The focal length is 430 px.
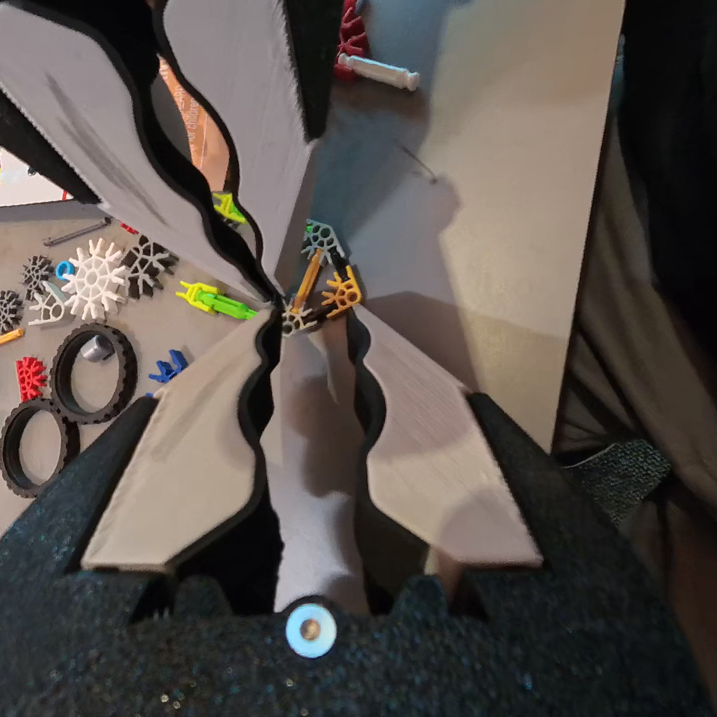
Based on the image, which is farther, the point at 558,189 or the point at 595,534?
the point at 558,189

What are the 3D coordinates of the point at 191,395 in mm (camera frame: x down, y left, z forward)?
(8, 38, 92)

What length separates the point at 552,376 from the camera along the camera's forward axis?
0.14 metres

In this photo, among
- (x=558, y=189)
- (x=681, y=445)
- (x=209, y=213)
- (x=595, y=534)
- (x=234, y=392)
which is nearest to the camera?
(x=595, y=534)

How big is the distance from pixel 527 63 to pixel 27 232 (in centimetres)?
23.9

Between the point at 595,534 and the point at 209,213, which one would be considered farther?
the point at 209,213

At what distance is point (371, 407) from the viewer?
10.3 cm

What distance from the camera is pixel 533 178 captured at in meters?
0.14

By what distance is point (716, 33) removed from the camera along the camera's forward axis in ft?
0.48

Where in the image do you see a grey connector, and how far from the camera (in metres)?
(293,319), 0.157 metres

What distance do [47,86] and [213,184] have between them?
3.44 inches

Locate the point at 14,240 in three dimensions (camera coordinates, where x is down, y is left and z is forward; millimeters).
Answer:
(-63, 183, 209)

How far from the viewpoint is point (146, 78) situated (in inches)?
3.71

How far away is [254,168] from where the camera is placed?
4.19 inches

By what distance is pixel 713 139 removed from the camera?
15.3 cm

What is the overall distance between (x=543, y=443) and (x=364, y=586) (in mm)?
73

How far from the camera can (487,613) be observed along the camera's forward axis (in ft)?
0.19

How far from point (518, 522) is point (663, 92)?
212 millimetres
